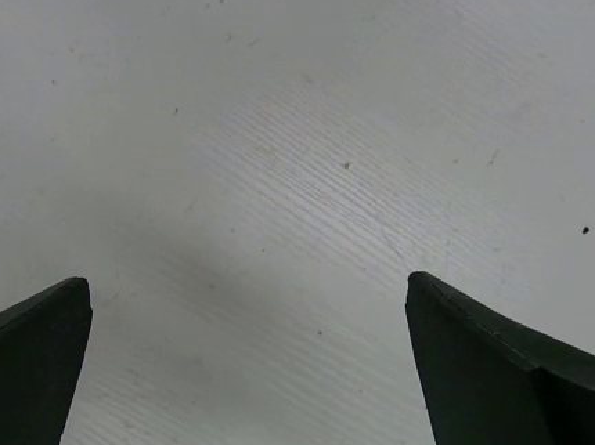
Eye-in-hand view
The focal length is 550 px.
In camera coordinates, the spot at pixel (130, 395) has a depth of 25.9 cm.
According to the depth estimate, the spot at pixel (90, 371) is 25.7 cm from the camera.
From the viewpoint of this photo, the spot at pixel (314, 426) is 27.0 cm away.
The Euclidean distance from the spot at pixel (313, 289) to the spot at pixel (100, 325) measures 10.4 cm.
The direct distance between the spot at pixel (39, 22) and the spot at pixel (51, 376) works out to 20.1 cm.
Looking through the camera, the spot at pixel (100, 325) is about 25.7 cm away.
